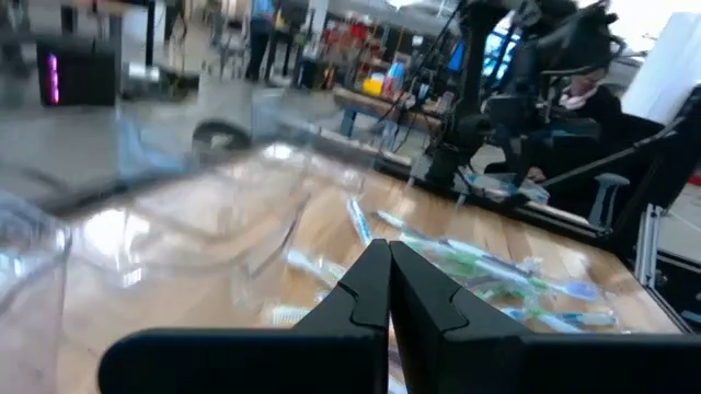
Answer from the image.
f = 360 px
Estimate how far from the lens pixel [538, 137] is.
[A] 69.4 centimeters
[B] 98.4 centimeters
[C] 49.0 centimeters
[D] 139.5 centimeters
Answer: C
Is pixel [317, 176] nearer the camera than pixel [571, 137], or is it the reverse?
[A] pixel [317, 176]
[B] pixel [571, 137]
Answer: B
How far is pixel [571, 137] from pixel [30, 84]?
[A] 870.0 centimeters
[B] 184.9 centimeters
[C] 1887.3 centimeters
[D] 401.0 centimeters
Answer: D
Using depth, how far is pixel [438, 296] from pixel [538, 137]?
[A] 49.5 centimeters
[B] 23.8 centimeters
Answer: A
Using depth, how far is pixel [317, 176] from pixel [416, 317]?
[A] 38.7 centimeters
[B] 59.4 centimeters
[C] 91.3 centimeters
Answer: B
